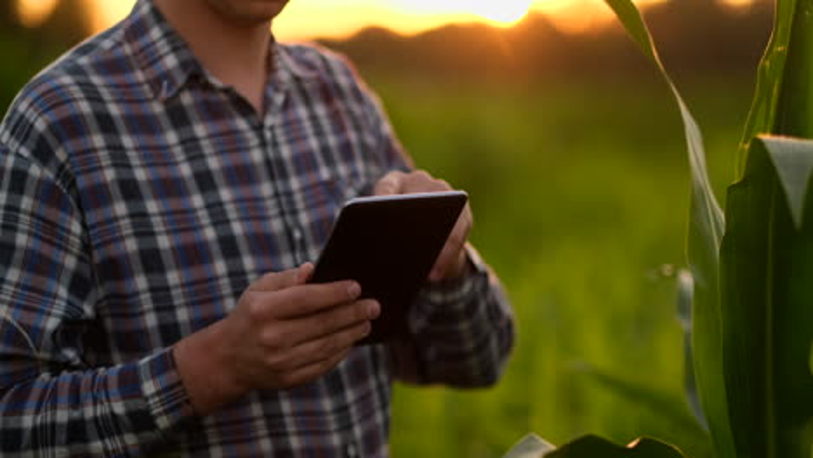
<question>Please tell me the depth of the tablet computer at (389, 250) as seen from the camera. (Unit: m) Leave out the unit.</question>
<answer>1.86</answer>
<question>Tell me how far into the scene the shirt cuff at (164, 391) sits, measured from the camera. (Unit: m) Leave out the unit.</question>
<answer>1.88</answer>
